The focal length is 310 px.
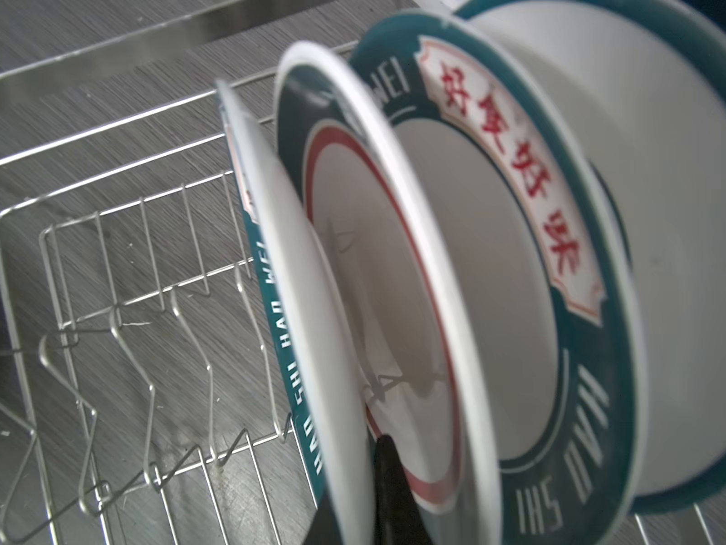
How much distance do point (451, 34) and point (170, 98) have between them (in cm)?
26.9

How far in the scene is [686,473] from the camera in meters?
0.078

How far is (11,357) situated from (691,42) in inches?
15.32

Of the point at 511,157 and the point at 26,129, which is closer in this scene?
the point at 511,157

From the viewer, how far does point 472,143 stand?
7.1cm

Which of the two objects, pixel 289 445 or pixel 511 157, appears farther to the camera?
pixel 289 445

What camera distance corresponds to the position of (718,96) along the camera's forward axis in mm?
65

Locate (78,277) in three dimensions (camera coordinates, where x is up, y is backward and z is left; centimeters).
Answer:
(-0.4, -23.8, 21.8)

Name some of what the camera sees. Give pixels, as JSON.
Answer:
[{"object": "frontmost upright plate", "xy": [310, 302]}]

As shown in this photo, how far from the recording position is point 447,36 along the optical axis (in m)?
0.065

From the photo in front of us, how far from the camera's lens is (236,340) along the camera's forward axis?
232 mm

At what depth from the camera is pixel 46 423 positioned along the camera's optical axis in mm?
229

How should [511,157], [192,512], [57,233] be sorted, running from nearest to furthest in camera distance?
[511,157] → [192,512] → [57,233]

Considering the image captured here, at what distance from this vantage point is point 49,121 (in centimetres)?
25.0

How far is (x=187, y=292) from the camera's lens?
23.6cm

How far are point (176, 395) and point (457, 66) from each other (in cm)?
26.1

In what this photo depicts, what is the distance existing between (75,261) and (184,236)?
8.6 centimetres

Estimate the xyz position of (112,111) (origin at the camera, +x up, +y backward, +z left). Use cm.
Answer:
(12.2, -25.0, 20.1)
